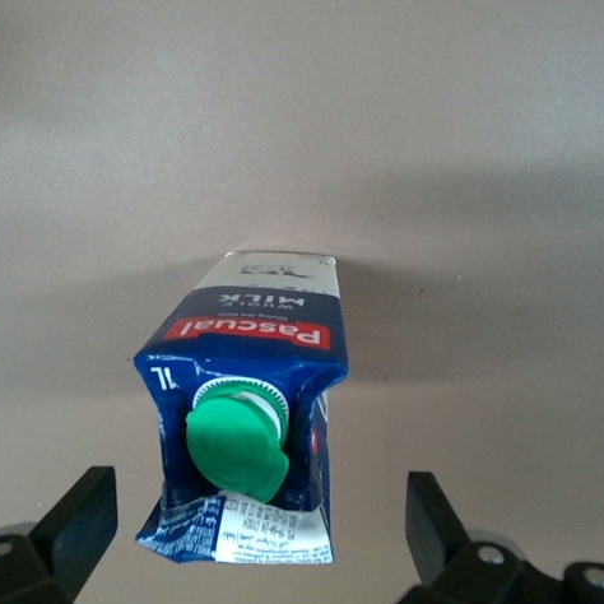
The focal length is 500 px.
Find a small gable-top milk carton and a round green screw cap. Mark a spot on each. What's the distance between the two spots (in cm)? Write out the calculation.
Small gable-top milk carton: pixel (252, 408), depth ≈ 14.5 cm
Round green screw cap: pixel (240, 440), depth ≈ 14.6 cm
Gap in the image plane ≈ 1.0 cm
Depth gap = 14.6 − 14.5 = 0.1 cm
Distance = √(gap in the image plane² + depth gap²) = √(1.0² + 0.1²) = 1.0 cm
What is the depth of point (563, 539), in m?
0.394
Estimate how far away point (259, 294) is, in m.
0.212
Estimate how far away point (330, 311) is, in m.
0.207
